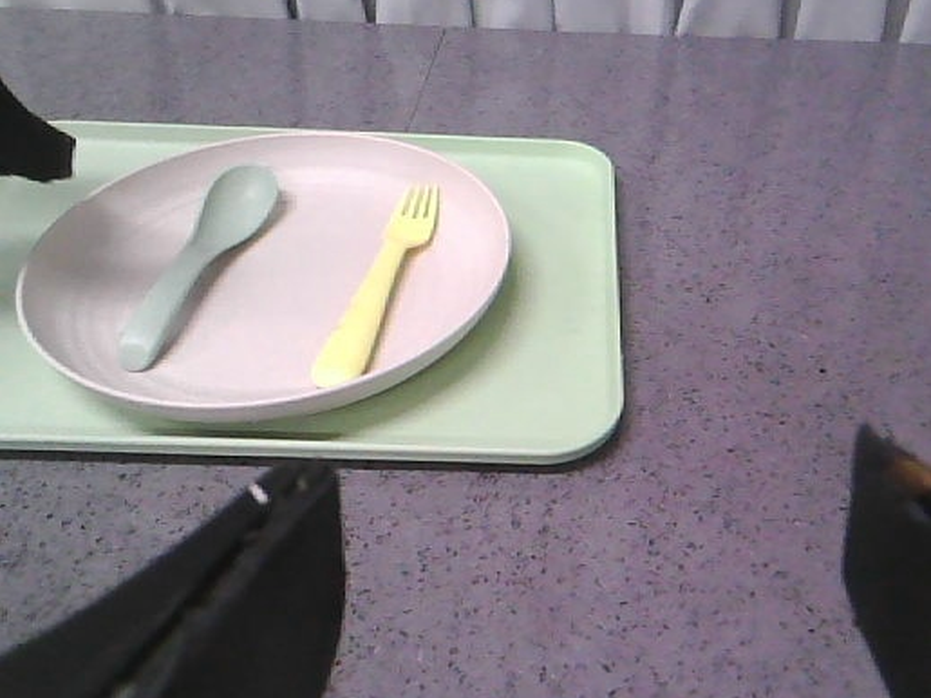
Compute the lateral displacement of the fork near (346, 355) from the center of the fingertips. Measure in centimetres. Answer: left: 11.0 cm
Identify whether the teal spoon near (241, 198) is left or right of the gripper in the image. Answer: left
Operator check: the cream-white plate near (270, 304) left or right of TCP? Answer: left
Operator check: the tray near (530, 391) left or right of TCP? Answer: left
